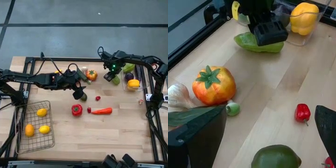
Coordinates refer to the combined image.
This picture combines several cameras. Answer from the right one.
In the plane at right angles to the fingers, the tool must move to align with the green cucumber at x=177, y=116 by 6 inches left and 3 inches down.
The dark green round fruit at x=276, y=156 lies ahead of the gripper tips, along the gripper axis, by 3 inches.
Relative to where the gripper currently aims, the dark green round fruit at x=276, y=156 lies 1 inch right and 5 inches down.
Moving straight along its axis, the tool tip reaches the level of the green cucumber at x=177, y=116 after 5 inches.
